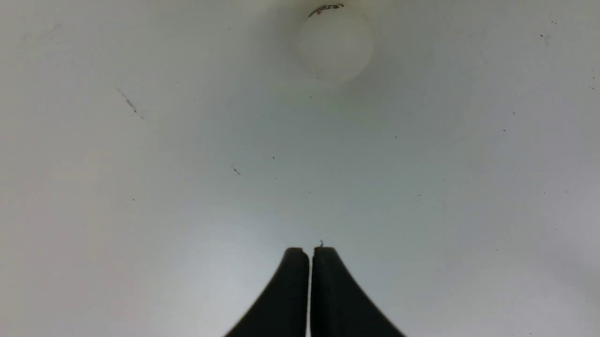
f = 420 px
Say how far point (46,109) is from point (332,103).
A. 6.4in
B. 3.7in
A
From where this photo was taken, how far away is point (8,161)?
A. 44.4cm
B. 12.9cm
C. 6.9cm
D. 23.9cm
D
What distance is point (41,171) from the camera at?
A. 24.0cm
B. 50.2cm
A
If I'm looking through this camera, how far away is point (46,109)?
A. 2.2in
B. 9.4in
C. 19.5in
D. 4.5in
B
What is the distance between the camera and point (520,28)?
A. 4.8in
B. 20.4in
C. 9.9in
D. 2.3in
C
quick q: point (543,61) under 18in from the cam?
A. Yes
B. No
A
